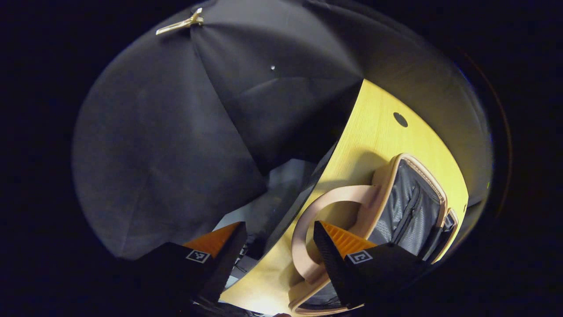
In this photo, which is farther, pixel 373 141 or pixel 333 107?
pixel 333 107

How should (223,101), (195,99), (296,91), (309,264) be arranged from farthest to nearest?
(296,91), (223,101), (195,99), (309,264)

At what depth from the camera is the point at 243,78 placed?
0.914ft

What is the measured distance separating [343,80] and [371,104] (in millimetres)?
149

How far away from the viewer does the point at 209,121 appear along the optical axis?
288 millimetres

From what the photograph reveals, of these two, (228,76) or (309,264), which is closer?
(309,264)

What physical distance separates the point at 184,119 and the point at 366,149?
0.38 meters

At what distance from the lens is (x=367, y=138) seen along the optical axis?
26.3cm

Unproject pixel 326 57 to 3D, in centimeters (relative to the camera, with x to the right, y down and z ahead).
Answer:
(11.7, -33.2, 28.5)

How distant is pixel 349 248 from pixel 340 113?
59.1 cm

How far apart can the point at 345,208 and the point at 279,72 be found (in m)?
0.39

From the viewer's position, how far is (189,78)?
0.18 m

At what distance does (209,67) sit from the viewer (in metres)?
0.20

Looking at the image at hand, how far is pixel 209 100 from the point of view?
0.25 metres

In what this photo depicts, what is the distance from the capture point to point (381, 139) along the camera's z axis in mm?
265

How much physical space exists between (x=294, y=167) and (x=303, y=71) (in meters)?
0.72

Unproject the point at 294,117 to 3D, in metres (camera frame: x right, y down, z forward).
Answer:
(0.037, -0.180, 0.496)

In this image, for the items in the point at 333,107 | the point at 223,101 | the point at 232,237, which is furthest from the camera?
the point at 333,107

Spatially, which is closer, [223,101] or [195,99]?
[195,99]

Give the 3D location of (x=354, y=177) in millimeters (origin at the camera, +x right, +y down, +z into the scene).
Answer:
(122, 31, 227)

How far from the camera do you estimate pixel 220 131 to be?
0.33 m

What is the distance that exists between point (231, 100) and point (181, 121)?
140mm

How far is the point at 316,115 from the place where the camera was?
53.7 cm
